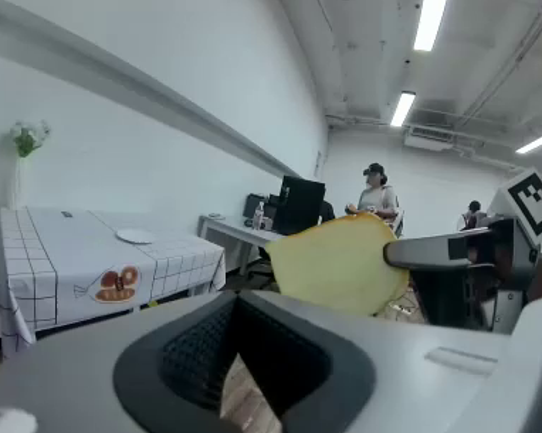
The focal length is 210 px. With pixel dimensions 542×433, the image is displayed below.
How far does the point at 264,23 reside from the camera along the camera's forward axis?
1.52 meters

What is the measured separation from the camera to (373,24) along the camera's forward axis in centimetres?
198.5

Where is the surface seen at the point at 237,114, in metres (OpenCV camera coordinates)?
(-0.245, -0.787, 1.516)

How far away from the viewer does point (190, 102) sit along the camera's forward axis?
109.2cm

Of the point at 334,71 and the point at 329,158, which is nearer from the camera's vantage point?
the point at 334,71

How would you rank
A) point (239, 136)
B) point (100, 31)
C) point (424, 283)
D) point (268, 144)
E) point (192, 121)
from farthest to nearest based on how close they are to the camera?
point (268, 144) > point (239, 136) > point (192, 121) > point (100, 31) > point (424, 283)

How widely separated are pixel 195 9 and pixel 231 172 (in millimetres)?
1317

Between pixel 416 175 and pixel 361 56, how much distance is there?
3.18 m

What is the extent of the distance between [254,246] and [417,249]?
2.47 m

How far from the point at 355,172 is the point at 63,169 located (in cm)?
531.0

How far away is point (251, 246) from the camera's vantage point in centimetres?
254.6

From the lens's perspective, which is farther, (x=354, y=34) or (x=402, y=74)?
(x=402, y=74)

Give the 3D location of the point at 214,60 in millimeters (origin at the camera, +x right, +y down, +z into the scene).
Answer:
(-340, -1010, 1136)

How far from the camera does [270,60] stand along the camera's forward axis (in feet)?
5.84

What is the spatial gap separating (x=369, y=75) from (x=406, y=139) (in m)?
2.02

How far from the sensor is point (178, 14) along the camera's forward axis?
77.2cm

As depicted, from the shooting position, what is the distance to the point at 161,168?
117.8 cm

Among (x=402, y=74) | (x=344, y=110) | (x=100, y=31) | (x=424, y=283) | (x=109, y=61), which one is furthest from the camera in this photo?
(x=344, y=110)

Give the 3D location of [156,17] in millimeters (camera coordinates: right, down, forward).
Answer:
(-524, -956, 680)

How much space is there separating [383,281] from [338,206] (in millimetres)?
5137

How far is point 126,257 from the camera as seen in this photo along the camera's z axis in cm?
55.2

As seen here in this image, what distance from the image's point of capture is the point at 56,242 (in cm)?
44.1

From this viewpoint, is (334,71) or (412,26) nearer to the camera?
(412,26)
